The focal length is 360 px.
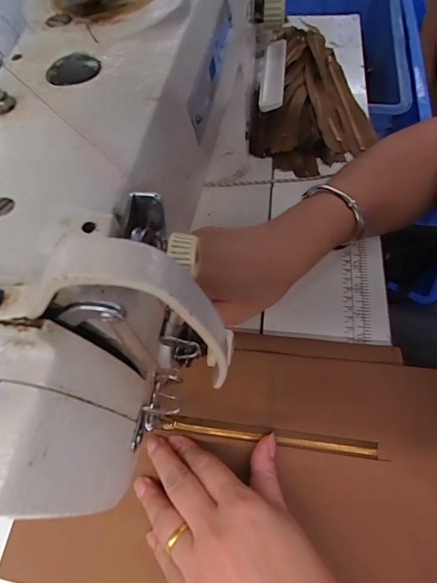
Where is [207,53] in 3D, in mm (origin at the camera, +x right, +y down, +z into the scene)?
(-6, -126, 191)

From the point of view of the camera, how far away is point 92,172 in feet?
0.397

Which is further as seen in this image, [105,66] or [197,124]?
[197,124]

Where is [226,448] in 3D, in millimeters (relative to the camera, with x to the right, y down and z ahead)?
(6, 121, 277)

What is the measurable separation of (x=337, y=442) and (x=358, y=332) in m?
0.096

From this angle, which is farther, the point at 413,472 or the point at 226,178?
the point at 226,178

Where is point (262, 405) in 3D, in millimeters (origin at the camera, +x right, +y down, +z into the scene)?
(36, 91, 289)

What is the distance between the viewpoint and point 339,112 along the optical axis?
45.2 cm

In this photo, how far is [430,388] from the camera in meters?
0.285

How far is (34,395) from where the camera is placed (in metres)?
0.092

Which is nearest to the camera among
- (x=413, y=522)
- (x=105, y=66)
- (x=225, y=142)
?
(x=105, y=66)

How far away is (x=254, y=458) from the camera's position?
0.261 meters

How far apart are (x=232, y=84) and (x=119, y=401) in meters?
0.293

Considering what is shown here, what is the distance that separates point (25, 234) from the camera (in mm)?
108

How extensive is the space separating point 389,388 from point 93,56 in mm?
290

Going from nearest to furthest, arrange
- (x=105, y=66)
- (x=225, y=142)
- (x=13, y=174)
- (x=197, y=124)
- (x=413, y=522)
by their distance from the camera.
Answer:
(x=13, y=174), (x=105, y=66), (x=197, y=124), (x=413, y=522), (x=225, y=142)

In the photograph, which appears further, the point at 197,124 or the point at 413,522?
the point at 413,522

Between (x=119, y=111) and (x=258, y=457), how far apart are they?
0.236 meters

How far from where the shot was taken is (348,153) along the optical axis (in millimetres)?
415

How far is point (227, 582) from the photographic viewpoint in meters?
0.194

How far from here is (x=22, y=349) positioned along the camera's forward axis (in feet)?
0.302

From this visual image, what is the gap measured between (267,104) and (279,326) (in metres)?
0.222

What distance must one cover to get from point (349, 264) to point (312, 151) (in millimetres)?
142
